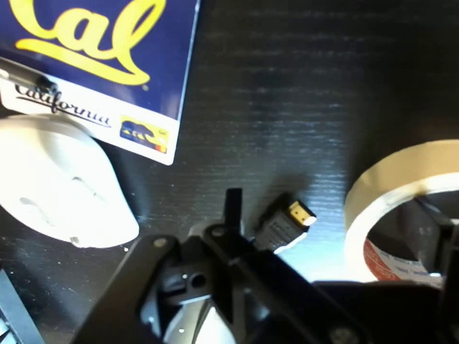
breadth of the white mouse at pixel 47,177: 64 millimeters.
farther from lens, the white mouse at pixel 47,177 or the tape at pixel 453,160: The white mouse.
